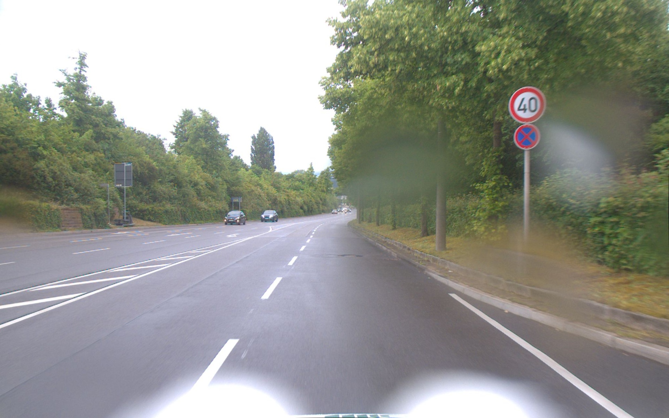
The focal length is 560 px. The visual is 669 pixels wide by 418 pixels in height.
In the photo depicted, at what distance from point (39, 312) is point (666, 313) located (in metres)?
8.20

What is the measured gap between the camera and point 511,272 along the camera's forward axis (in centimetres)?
1014

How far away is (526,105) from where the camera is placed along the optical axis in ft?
31.8

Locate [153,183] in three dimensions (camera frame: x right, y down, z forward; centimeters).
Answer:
(-1618, -182, 4883)

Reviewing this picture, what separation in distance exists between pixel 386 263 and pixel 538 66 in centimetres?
691

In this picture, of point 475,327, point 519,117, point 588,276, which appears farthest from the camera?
point 519,117

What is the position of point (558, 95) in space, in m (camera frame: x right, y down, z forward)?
(4.49, -2.15, 11.54)

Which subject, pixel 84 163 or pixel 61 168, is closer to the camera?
pixel 61 168

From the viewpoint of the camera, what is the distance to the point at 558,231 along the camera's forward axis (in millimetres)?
11095

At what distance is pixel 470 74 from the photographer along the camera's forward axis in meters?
12.1

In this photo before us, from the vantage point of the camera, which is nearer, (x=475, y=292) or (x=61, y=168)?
(x=475, y=292)

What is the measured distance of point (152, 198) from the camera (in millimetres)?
48496

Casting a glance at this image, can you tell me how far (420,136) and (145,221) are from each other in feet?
101

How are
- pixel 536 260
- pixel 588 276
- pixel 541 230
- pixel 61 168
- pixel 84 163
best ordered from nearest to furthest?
pixel 588 276 < pixel 536 260 < pixel 541 230 < pixel 61 168 < pixel 84 163

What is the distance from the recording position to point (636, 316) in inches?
259

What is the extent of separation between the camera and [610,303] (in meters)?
7.08

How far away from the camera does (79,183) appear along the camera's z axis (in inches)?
1388

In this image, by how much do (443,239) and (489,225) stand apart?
5.96 meters

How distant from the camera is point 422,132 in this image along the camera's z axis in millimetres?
21409

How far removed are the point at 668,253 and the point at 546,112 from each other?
4451 mm

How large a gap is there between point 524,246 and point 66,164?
102 ft

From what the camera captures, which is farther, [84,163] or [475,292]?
[84,163]

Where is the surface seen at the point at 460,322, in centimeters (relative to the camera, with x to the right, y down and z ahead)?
(163, 151, 762)
